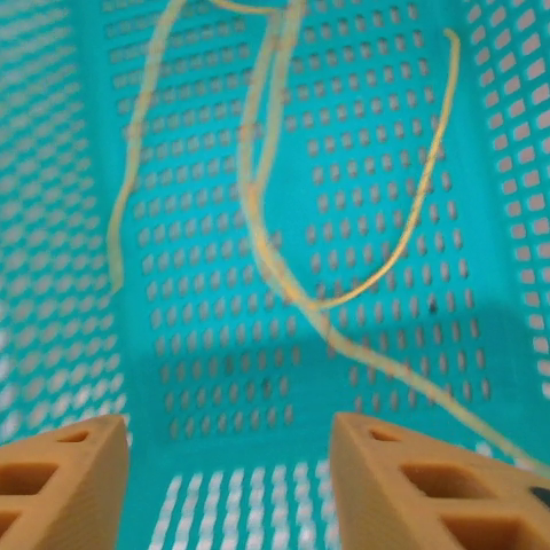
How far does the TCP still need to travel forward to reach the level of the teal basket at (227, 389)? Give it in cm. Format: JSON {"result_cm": 11.9}
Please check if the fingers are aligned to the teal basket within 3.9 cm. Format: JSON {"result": false}
